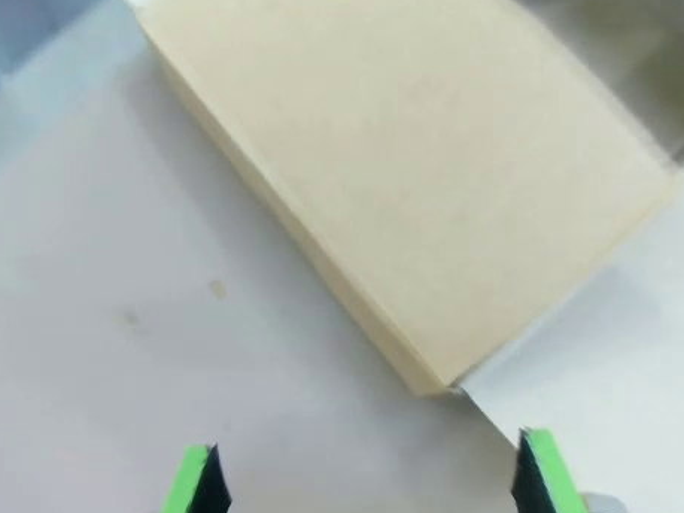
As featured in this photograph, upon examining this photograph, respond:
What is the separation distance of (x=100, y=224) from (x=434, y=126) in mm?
235

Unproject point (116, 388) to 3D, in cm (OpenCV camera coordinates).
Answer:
(-14.0, 8.0, 30.6)

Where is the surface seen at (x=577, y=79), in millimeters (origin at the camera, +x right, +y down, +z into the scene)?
(92, -71, 191)

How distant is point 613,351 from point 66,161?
1.173ft

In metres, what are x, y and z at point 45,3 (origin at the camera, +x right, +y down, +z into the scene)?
(-0.715, -0.634, 1.085)

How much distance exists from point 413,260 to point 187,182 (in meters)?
0.191

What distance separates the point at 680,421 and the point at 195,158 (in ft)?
1.028

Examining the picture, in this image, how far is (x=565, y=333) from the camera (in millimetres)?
210

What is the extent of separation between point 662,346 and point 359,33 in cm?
18.6

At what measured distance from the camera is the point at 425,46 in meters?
0.208

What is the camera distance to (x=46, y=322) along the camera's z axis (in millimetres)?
317

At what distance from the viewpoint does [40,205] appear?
339 mm

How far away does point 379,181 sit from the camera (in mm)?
211

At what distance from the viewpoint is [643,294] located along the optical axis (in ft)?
0.692

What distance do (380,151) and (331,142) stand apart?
0.021 metres

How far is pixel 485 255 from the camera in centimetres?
19.9

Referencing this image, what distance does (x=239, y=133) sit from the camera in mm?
228

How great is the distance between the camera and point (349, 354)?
31.0cm

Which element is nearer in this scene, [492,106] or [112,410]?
[492,106]

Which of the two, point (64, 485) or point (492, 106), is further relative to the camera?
point (64, 485)

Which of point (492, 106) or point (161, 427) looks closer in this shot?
point (492, 106)
